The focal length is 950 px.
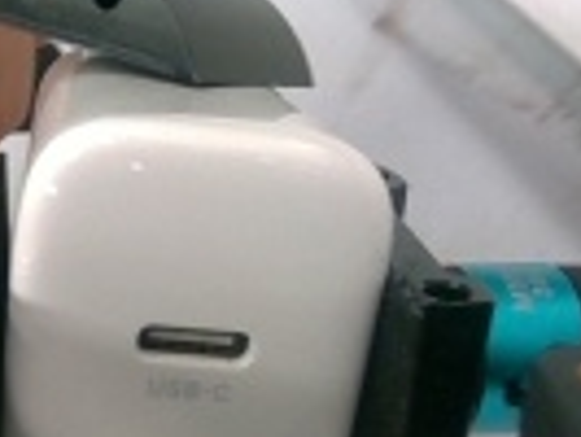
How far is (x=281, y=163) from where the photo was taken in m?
0.09

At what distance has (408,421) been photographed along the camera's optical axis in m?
0.09

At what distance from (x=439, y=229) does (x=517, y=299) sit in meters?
0.13

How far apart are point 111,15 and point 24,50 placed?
0.353 feet

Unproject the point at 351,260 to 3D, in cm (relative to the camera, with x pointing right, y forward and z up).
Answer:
(0.5, 8.8, -0.4)

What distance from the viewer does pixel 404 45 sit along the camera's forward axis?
0.840 ft

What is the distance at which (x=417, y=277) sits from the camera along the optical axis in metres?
0.09

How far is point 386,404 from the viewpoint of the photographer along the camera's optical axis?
91 millimetres

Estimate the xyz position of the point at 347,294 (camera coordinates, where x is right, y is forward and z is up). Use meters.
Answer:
(0.005, 0.089, -0.007)

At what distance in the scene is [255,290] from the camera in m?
0.09

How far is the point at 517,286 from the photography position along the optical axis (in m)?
0.10

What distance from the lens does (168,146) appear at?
8.2 cm

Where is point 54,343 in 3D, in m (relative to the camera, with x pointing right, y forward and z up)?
(-0.021, 0.084, -0.011)

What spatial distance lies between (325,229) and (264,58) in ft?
0.05

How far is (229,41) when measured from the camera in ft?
0.30

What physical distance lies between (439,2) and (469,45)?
0.061ft

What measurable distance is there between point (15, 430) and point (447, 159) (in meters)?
0.16
